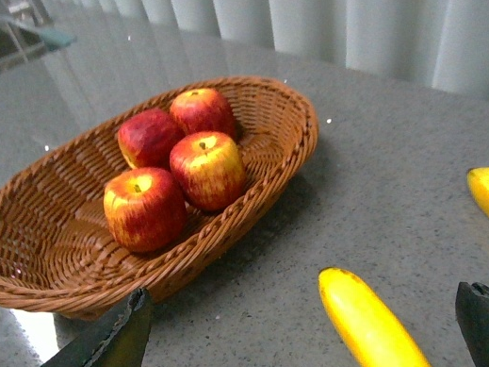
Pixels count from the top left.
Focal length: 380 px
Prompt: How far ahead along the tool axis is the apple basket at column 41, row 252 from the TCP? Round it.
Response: 8 inches

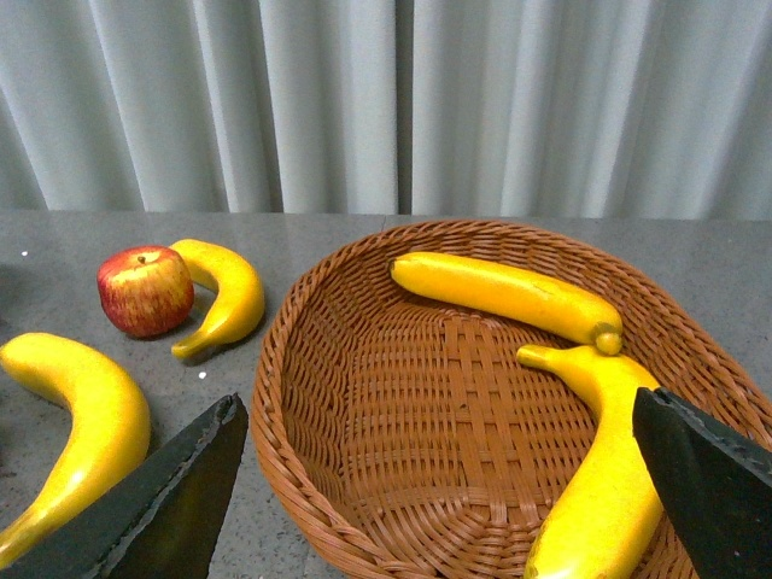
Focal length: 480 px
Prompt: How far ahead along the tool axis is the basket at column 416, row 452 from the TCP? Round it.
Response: 5 inches

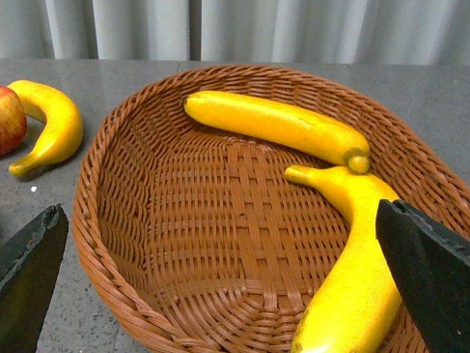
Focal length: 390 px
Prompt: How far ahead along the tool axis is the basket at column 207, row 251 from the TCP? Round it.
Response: 5 inches

